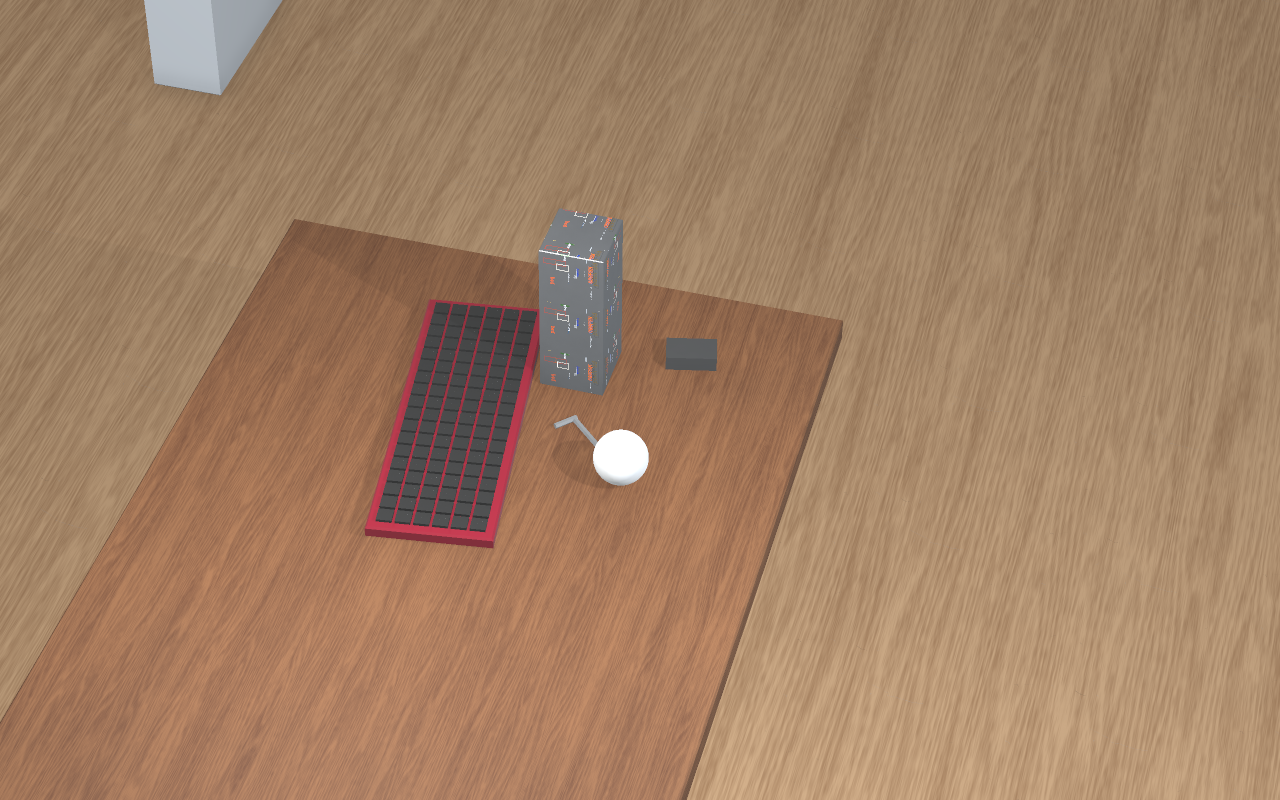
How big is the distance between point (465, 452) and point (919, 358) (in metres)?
1.23

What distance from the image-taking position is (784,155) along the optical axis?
4.32m

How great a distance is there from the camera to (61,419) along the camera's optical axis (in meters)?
3.85

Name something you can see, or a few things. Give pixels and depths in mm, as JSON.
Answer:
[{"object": "box", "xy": [580, 301], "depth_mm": 2907}, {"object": "keyboard", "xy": [457, 425], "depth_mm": 2925}]

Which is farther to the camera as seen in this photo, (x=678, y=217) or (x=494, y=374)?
(x=678, y=217)

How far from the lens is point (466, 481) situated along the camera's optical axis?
2863 millimetres

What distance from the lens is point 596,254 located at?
2.87 meters

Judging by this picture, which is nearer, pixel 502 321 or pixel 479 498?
pixel 479 498

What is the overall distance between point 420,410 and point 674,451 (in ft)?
0.88

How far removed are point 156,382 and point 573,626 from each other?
1343 millimetres

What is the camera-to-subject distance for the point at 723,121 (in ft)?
14.37

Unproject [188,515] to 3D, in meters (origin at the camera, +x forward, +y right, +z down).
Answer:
(2.845, -0.455, 0.116)

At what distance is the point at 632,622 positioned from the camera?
2745 mm

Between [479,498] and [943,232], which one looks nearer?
[479,498]

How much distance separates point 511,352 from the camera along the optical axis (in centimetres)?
301.5

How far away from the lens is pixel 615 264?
292.3 centimetres

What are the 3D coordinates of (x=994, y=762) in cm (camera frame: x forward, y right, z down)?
(342.5, 43.0, 43.9)

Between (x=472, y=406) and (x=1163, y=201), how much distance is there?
1.65 metres
